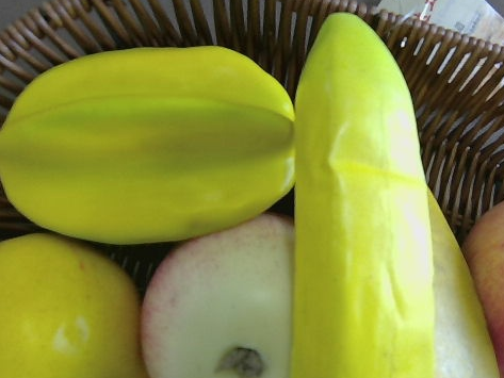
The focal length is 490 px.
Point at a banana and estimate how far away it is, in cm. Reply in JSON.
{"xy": [361, 371], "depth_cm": 11.7}
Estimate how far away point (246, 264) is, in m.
0.16
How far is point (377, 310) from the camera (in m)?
0.12
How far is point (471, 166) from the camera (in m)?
0.23
